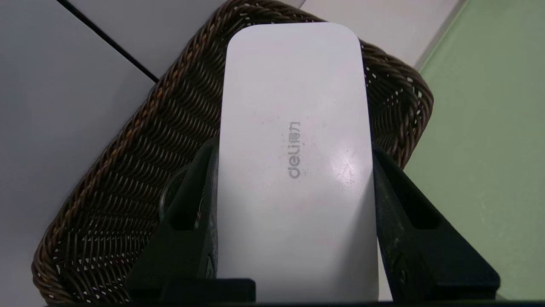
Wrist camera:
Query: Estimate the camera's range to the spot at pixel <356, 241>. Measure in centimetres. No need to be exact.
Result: 11 centimetres or so.
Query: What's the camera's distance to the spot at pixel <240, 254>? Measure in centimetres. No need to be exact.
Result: Maybe 11 centimetres.
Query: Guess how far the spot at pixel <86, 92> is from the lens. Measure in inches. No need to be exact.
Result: The spot at pixel <86, 92> sits about 8 inches away.
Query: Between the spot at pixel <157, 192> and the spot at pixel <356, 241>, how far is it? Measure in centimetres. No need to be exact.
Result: 23 centimetres or so.
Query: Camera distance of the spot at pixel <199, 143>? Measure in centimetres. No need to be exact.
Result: Somewhere near 30 centimetres.
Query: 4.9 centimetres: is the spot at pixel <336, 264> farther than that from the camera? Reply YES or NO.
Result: YES.
